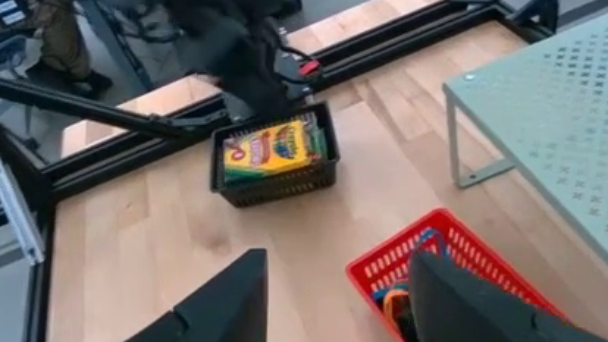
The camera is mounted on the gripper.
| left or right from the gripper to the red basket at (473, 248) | right |
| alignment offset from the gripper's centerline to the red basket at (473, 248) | 14cm right / 15cm down |
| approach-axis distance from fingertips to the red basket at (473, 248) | 29cm |
